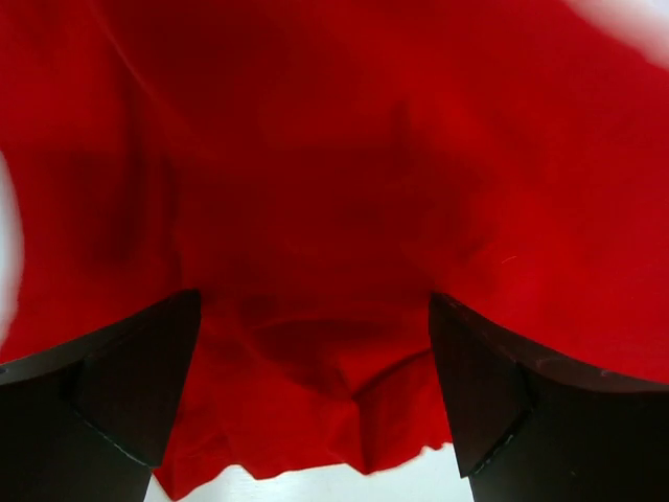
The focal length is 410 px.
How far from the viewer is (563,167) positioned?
0.434 ft

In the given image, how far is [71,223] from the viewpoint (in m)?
0.12

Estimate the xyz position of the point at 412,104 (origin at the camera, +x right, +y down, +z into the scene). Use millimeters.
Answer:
(24, -43, 117)

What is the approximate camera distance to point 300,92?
11.2cm

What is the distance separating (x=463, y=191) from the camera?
131 mm

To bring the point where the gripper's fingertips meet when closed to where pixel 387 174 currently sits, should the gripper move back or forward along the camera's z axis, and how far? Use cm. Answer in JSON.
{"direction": "back", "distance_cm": 2.3}

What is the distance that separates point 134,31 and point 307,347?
0.12 metres

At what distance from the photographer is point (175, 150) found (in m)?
0.12

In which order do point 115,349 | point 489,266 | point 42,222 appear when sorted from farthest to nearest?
1. point 489,266
2. point 42,222
3. point 115,349

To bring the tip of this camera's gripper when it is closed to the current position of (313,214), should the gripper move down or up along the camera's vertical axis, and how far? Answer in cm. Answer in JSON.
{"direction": "up", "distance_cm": 2.9}

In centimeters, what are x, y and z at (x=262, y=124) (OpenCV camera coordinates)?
(-1.8, -3.7, 11.5)

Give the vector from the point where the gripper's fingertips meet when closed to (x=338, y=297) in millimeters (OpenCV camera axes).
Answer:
(10, -1, 1)

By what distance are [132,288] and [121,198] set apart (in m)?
0.03

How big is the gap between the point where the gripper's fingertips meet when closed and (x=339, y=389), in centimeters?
4.5

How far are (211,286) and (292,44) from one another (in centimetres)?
8.3

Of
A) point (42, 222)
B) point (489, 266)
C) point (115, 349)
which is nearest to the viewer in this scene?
point (115, 349)

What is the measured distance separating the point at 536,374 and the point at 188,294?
110 mm

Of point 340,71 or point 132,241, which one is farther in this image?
point 132,241

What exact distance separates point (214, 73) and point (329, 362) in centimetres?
11.0

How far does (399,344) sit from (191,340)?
0.08m

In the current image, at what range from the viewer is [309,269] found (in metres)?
0.14

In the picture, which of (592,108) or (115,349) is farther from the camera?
(592,108)

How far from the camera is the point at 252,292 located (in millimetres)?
147

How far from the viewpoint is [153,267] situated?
13.8 cm

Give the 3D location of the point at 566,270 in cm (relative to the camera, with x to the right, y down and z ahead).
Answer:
(9.2, 0.6, 15.6)

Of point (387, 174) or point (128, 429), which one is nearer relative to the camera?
point (128, 429)

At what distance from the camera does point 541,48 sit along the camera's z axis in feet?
0.38
